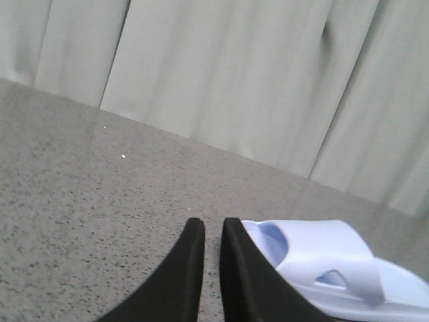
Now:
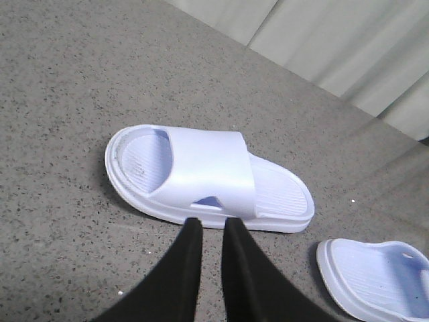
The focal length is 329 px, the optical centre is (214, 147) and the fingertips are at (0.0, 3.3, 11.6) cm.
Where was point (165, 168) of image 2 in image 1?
[278, 255]
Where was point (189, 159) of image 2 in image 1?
[304, 241]
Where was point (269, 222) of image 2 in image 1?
[398, 311]
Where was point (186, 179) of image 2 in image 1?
[305, 256]
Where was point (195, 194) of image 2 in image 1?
[317, 268]
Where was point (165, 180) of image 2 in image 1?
[283, 258]
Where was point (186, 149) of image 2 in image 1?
[298, 234]
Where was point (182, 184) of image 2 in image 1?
[302, 258]
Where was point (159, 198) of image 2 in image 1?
[284, 273]
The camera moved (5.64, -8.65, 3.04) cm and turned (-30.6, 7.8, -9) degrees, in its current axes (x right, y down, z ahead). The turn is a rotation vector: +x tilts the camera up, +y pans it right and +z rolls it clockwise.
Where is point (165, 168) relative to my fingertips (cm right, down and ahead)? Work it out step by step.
Match in image 1: (278, 255)
Lens distortion: small
Without the rotation = (278, 255) rotated by (30.6, -7.8, 9) degrees = (227, 80)
Disparity in y = 80 - 168 = -88 px
Pixels from centre = 80 - 147 = -67 px
Depth = (focal length * move down - pixels from centre * move ahead) / disparity = (329 * (-8.65) - (-67) * 3.04) / (-88) = (-2845.85 - (-203.68)) / (-88) = -2642.17 / (-88) = 30.0 cm
Right of the camera = (x - centre x) * depth / focal length = (165 - 214) * 30.0 / 329 = -4.5 cm
Down from the camera = (y - centre y) * depth / focal length = (168 - 147) * 30.0 / 329 = 1.9 cm
From the fingertips = (right, down, depth) - fingertips = (-4.5, 1.9, 30.0) - (0.0, 3.3, 11.6) = (-4.5, -1.4, 18.4) cm
Would closing now pinch that exact spot? no
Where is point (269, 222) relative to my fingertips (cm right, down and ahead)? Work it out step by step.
Match in image 1: (398, 311)
Lens distortion: small
Without the rotation = (398, 311) rotated by (30.6, -7.8, 9) degrees = (315, 139)
Disparity in y = 139 - 222 = -83 px
Pixels from centre = 139 - 147 = -8 px
Depth = (focal length * move down - pixels from centre * move ahead) / disparity = (329 * (-8.65) - (-8) * 3.04) / (-83) = (-2845.85 - (-24.32)) / (-83) = -2821.53 / (-83) = 34.0 cm
Right of the camera = (x - centre x) * depth / focal length = (269 - 214) * 34.0 / 329 = 5.7 cm
Down from the camera = (y - centre y) * depth / focal length = (222 - 147) * 34.0 / 329 = 7.8 cm
From the fingertips = (right, down, depth) - fingertips = (5.7, 7.8, 34.0) - (0.0, 3.3, 11.6) = (5.7, 4.5, 22.4) cm
Would closing now pinch that exact spot? no
